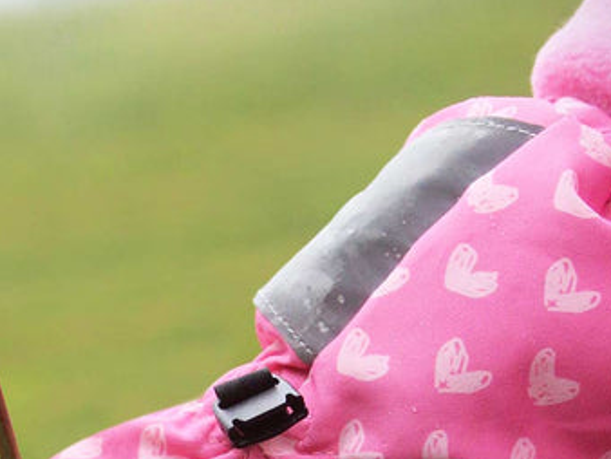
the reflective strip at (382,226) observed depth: 49 cm
